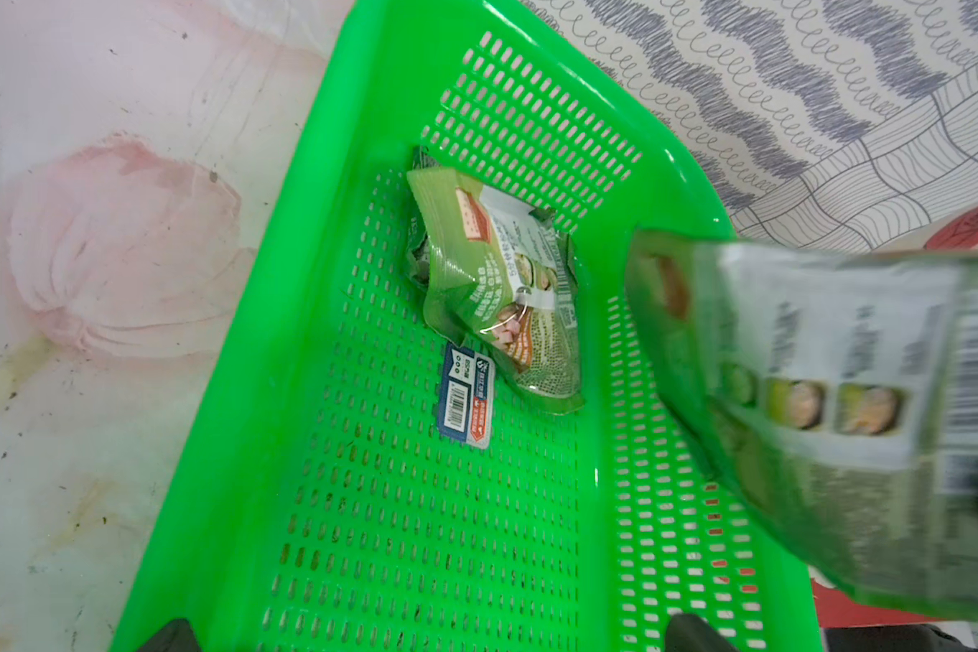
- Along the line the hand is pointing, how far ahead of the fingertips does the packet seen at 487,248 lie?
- 7 in
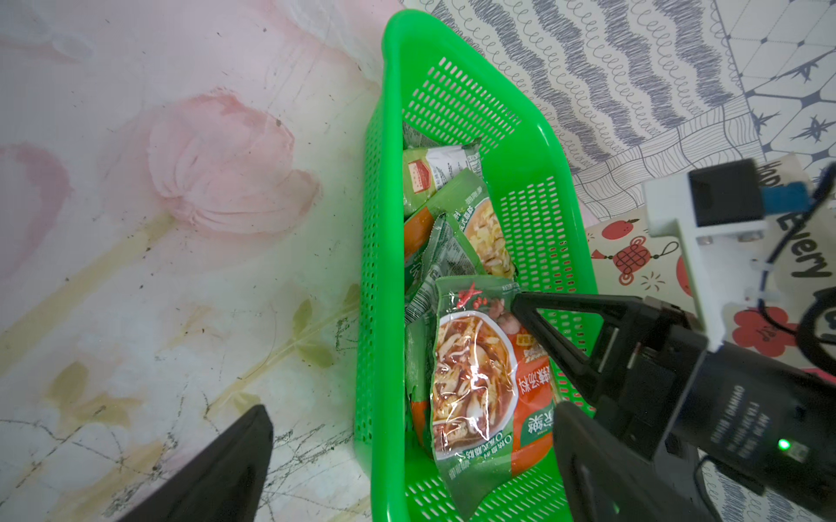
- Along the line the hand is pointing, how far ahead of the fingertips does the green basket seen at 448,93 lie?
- 11 in
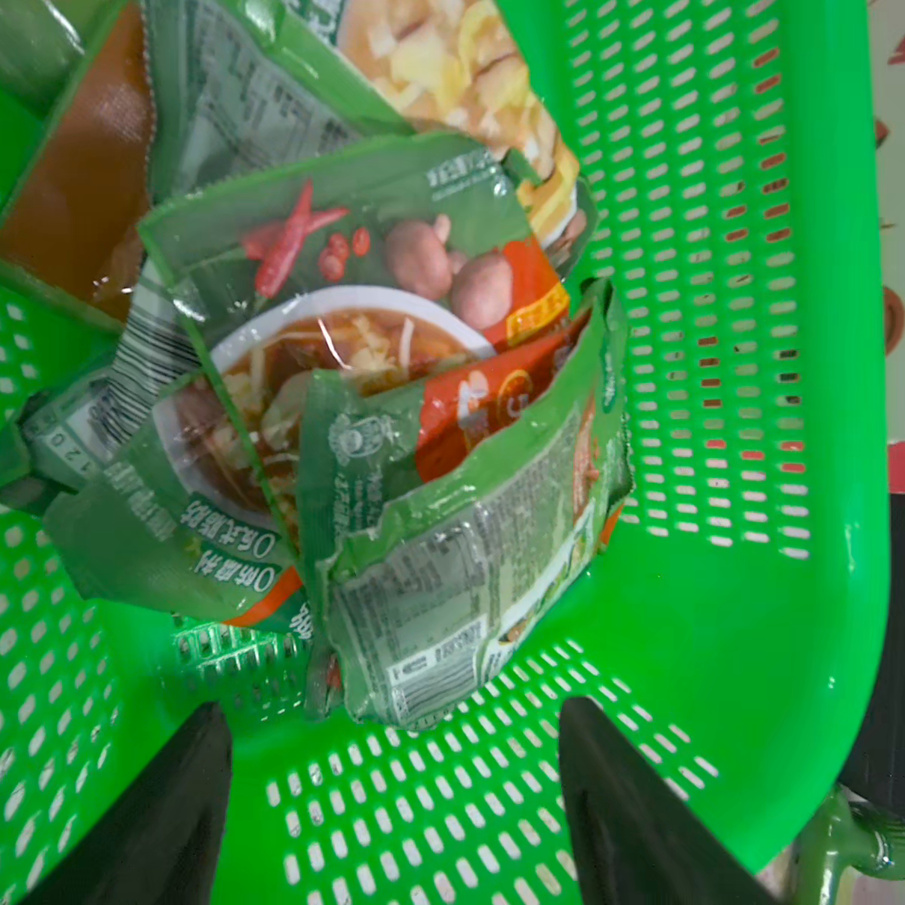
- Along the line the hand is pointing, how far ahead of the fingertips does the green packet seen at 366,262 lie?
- 2 in
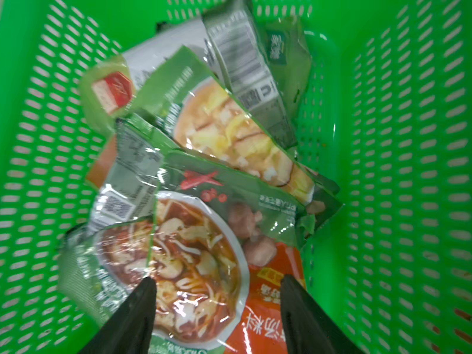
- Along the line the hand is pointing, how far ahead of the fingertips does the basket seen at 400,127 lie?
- 2 in
